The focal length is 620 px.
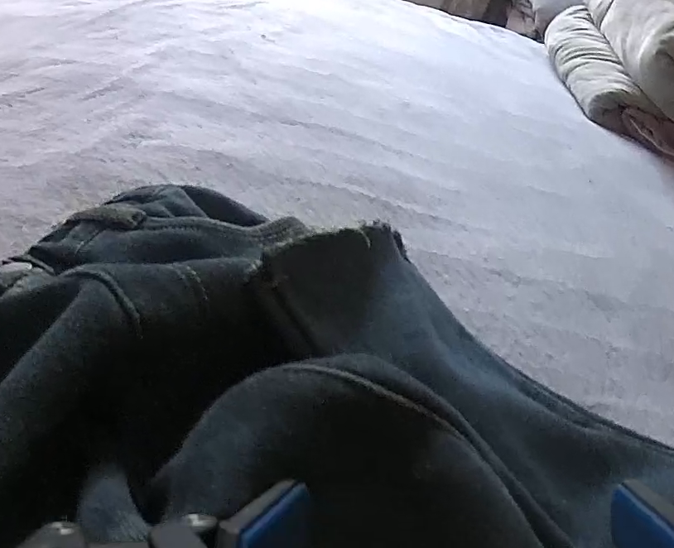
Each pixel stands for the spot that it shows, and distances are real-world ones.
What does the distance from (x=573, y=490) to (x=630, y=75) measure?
0.84m

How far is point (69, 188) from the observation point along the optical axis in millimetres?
351

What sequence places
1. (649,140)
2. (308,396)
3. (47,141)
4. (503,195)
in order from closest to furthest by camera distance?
(308,396) → (47,141) → (503,195) → (649,140)

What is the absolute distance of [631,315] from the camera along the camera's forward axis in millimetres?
397

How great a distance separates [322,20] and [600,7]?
0.51 m

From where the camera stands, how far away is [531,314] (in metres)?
0.36

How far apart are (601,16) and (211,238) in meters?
1.01

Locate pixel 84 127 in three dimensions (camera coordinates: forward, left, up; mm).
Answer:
(423, 190, 110)

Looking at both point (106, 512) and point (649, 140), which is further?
point (649, 140)

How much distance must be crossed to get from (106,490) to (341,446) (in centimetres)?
6.4

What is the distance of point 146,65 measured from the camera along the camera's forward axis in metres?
0.56

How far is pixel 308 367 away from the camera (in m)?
0.17

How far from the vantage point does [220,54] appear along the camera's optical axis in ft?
2.12

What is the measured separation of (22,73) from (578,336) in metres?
0.51

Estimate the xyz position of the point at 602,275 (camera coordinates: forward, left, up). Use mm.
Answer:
(436, -199, 2)

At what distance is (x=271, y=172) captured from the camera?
0.43 metres

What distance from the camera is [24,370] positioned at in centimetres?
15.2

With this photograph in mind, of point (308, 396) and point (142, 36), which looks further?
point (142, 36)

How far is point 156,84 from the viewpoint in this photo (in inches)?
20.70

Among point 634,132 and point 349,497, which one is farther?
point 634,132

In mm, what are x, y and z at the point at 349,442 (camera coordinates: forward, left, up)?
(160, -3, -44)

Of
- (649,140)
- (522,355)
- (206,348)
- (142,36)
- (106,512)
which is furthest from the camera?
(649,140)

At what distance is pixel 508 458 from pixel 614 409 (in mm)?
144
